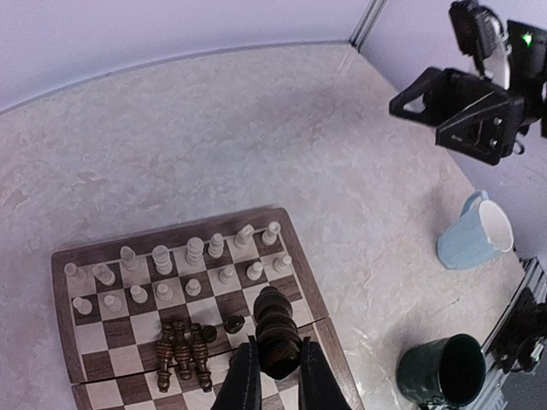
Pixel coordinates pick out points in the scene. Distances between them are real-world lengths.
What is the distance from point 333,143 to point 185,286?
331 millimetres

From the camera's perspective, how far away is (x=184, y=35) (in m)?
0.499

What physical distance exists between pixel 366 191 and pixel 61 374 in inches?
18.90

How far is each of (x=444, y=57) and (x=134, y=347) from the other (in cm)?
78.9

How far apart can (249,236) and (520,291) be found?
1.852ft

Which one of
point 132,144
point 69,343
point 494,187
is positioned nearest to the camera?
point 69,343

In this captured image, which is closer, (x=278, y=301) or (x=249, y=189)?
(x=278, y=301)

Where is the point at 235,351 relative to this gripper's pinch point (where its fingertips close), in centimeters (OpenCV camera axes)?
(-4.0, 9.6, 18.4)

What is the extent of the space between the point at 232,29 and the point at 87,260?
511 millimetres

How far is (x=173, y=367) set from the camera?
0.832 feet

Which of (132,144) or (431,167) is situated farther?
(431,167)

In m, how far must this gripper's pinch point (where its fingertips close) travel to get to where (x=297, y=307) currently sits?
0.232

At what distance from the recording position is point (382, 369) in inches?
12.85

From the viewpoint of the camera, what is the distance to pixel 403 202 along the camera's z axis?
47.1cm

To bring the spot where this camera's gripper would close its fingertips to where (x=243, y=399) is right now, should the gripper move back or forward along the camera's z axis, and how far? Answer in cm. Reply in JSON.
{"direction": "back", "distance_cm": 3.2}

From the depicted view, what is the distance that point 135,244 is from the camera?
30.4 centimetres

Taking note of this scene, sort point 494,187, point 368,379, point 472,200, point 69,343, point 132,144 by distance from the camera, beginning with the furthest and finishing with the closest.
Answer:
point 494,187 → point 472,200 → point 132,144 → point 368,379 → point 69,343

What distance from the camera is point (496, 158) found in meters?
0.217

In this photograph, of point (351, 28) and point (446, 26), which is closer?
point (446, 26)

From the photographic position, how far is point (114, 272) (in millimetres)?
283

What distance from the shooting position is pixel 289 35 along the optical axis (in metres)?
0.634

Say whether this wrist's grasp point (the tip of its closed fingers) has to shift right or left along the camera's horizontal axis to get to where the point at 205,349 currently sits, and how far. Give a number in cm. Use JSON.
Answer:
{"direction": "left", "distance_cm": 6.6}

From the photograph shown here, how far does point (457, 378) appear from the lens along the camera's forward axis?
0.958 ft

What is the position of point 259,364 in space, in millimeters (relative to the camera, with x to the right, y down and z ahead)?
(-5, 48, 84)

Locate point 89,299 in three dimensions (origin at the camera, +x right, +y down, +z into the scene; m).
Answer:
(-0.191, 0.097, 0.261)

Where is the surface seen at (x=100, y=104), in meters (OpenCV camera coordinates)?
(-0.279, -0.162, 0.411)

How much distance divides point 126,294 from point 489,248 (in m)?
0.449
